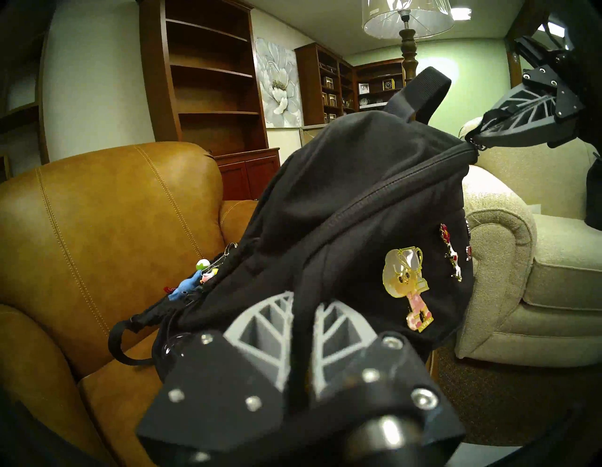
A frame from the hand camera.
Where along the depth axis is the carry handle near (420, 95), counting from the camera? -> around 17.0 cm
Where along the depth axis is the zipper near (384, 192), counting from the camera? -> around 11.6 cm
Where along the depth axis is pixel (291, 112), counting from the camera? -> around 283.0 cm
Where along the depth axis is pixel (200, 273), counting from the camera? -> around 37.1 cm
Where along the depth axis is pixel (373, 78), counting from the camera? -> around 390.0 cm
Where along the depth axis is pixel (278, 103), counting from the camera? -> around 257.9 cm
